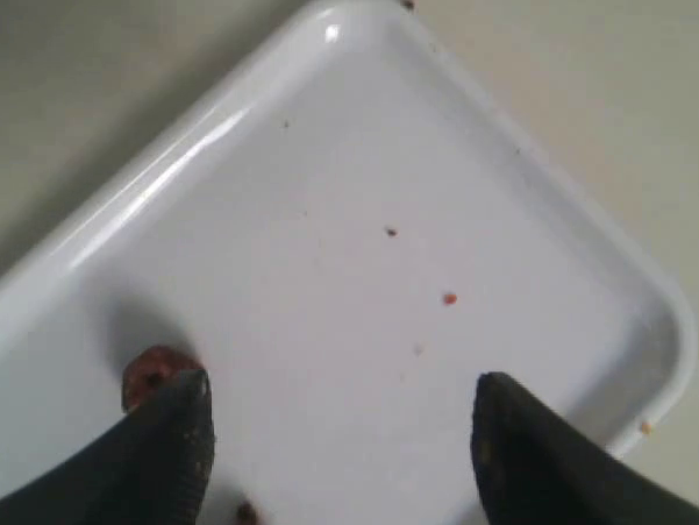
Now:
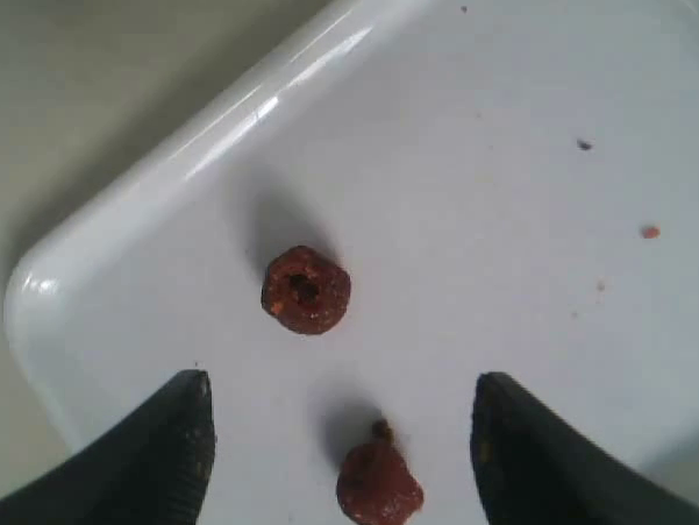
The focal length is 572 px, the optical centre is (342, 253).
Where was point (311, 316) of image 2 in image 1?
hidden
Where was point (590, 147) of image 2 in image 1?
[395, 233]
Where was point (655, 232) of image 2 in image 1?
[453, 298]
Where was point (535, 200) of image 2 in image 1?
[359, 284]
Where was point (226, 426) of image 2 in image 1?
out of view
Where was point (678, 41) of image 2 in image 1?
[451, 148]
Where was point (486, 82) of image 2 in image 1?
[308, 189]
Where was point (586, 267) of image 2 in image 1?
[406, 335]
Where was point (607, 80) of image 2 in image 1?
[403, 182]
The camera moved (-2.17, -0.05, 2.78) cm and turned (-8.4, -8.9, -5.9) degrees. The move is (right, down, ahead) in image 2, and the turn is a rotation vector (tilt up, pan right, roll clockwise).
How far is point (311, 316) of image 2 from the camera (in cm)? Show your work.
Match in image 1: hidden, so can't triangulate
Depth by eye ~ 17.9 cm
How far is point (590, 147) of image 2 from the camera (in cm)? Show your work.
Match in image 1: (395, 233)
Lens distortion: small
Corrected for the turn = (395, 233) rotated by (8.4, 8.9, 5.9) degrees = (495, 157)
Disparity in x = 495 - 590 = -95 px
Pixels from centre = 495 - 342 = 153 px
Depth = (focal length * move right - pixels from centre * move ahead) / disparity = (572 * (-2.17) - 153 * 2.78) / (-95) = (-1241.24 - 425.34) / (-95) = -1666.58 / (-95) = 17.5 cm
